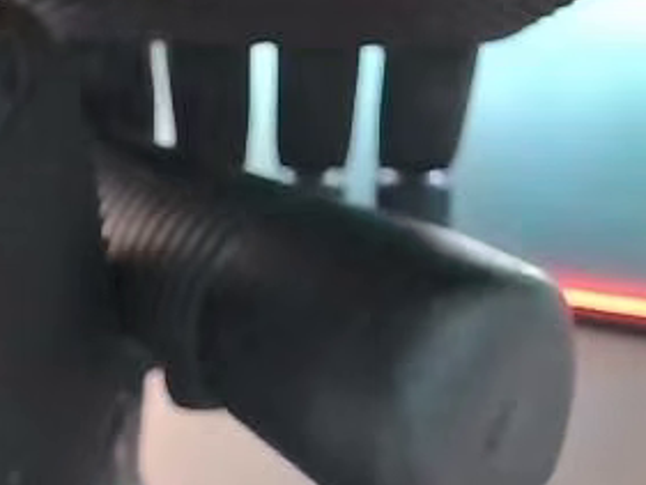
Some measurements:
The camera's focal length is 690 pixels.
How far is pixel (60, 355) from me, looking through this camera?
7 cm
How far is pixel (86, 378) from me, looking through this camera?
8 cm
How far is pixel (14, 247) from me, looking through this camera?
6 cm
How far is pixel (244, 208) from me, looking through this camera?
9 cm
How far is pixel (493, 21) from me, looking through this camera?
8 cm
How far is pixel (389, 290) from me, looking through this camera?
7 cm
